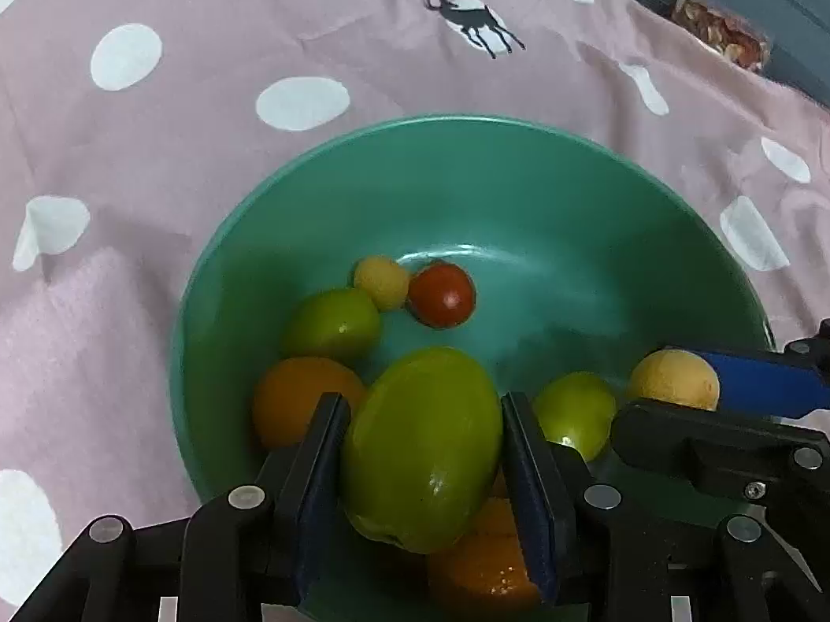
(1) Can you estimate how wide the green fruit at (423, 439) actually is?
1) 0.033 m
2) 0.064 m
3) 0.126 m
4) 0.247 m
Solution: 1) 0.033 m
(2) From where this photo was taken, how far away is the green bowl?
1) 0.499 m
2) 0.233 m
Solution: 2) 0.233 m
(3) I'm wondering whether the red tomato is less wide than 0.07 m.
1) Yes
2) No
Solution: 1) Yes
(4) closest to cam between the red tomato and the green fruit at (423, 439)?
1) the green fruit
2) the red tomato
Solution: 1) the green fruit
